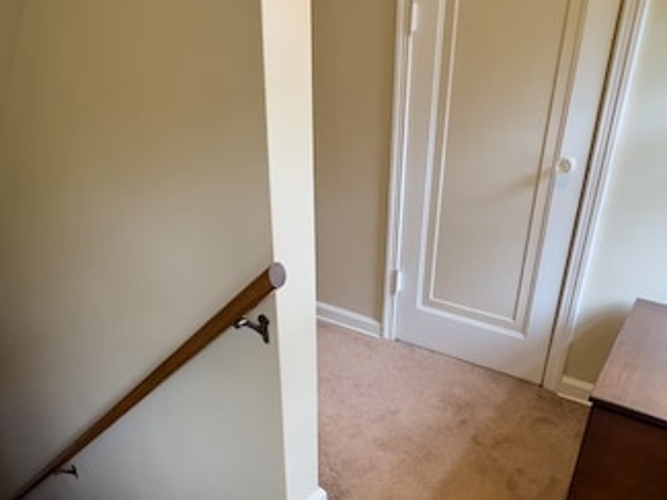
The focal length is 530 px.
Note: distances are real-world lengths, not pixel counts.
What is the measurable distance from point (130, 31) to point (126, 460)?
1.52 m

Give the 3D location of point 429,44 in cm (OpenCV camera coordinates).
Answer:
(41, -82, 235)

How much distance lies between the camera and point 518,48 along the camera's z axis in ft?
7.06

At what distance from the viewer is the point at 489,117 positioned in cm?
227

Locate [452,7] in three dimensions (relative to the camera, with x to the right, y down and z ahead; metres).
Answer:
(0.48, -0.93, 2.27)

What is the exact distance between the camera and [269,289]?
1.26 metres

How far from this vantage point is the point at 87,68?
1.51 meters

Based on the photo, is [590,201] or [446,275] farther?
[446,275]

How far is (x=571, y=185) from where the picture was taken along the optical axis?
2.12 m

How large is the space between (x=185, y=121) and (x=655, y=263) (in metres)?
1.75

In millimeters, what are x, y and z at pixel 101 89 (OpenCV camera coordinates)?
(-594, -396, 1491)

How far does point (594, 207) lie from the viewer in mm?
2070

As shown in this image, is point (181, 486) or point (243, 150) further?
point (181, 486)

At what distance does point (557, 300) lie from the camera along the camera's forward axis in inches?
88.6

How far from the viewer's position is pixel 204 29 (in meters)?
1.23

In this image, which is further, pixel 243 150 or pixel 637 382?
pixel 637 382

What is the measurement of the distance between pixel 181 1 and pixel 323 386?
1684mm

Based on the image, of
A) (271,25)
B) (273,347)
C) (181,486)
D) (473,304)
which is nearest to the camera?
(271,25)

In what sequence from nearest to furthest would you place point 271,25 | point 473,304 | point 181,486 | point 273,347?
1. point 271,25
2. point 273,347
3. point 181,486
4. point 473,304

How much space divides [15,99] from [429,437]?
6.10 ft

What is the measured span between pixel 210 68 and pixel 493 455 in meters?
1.65

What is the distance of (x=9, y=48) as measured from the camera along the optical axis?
1.69 meters

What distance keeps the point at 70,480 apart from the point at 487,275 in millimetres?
2172
